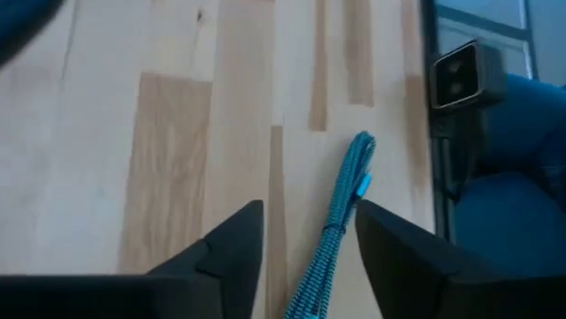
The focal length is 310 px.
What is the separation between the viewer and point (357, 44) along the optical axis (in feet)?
0.863

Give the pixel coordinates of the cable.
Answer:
(328, 247)

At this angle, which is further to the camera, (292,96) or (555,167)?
(555,167)

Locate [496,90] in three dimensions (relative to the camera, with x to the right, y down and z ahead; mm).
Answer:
(161, -52, 227)

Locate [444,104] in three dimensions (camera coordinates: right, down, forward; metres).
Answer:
(0.135, -0.046, 0.254)

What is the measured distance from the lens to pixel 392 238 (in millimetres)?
77

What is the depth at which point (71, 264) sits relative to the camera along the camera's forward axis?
17.3 centimetres

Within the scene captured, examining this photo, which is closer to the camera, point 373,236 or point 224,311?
point 224,311

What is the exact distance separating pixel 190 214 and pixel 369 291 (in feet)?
0.469

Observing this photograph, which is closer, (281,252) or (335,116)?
(281,252)

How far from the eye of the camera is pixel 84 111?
190 mm

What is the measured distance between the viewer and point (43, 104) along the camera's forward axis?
0.184 m

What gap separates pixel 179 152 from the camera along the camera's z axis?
0.203 meters

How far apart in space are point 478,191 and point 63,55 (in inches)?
26.06

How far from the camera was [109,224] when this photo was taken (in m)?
0.183

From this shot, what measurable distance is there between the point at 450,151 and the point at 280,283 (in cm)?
18.7

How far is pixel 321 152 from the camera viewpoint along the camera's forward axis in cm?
23.4

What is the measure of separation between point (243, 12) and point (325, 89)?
87 millimetres
